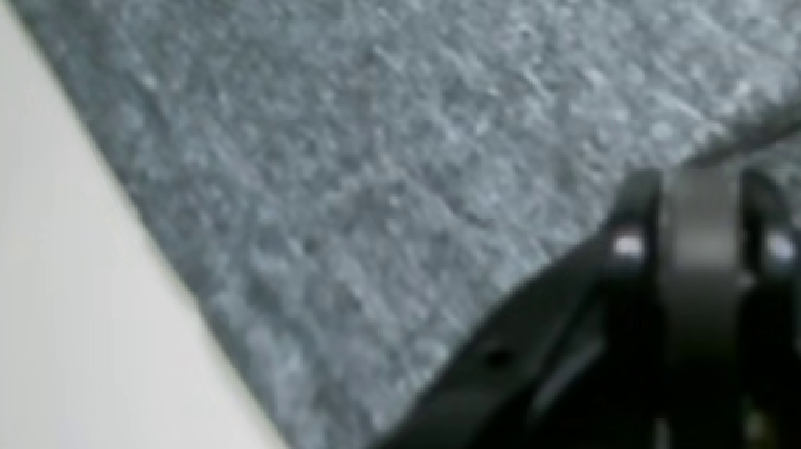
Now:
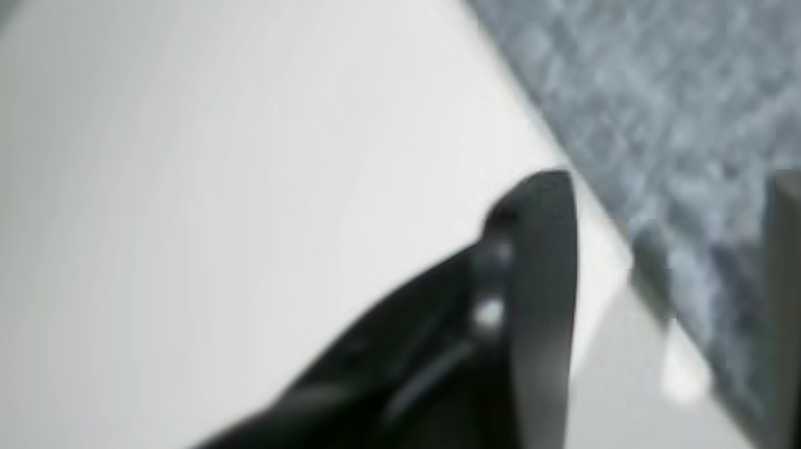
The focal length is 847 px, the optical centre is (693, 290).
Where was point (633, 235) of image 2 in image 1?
[215, 314]
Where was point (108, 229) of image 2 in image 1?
out of view
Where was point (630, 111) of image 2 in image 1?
[217, 189]
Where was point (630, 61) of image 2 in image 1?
[220, 139]
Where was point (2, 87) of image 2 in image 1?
out of view
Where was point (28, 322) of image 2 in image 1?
out of view
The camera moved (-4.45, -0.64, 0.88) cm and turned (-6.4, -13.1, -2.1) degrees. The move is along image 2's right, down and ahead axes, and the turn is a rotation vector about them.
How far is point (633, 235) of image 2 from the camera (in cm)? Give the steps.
Match in image 1: (215, 314)
Lens distortion: small
Corrected for the turn = (215, 314) rotated by (6.4, 13.1, 2.1) degrees = (445, 208)
Disparity in x = 445 - 633 = -188 px
Pixels from centre = 445 - 693 = -248 px
Depth = (focal length * move right - pixels from centre * move ahead) / disparity = (847 * (-4.45) - (-248) * 0.88) / (-188) = (-3769.15 - (-218.24)) / (-188) = -3550.91 / (-188) = 18.9 cm
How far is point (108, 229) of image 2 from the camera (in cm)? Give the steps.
Match in image 1: out of view, so can't triangulate
Estimated depth ~ 29.4 cm
